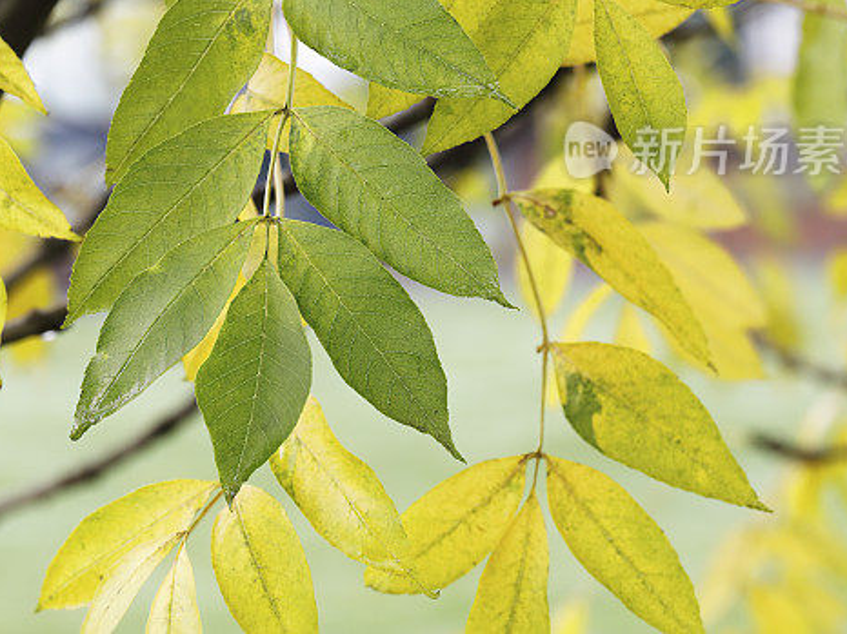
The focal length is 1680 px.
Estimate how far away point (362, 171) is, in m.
0.472
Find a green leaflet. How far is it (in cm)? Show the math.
Location: (255, 378)
Endpoints: (233, 496), (273, 264)
Span in pixels = √((273 − 233)² + (496 − 264)²) = 235 px
Physical span ≈ 6.4 cm
Distance from the camera = focal length × physical span ÷ span in pixels = 1680 × 6.4 ÷ 235 = 45.8 cm
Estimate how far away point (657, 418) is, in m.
0.555
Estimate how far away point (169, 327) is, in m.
0.459
